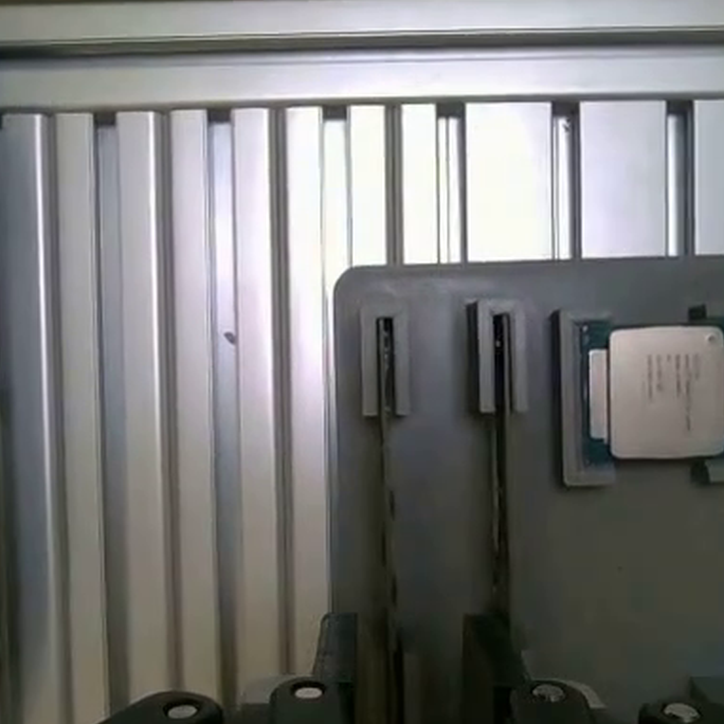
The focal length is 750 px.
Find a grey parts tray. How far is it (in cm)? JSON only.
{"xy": [664, 575], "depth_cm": 25.3}
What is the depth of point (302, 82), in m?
0.260
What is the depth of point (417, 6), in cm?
25.7
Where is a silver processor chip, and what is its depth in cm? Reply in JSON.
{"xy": [668, 372], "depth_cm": 23.8}
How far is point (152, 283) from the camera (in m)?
0.264
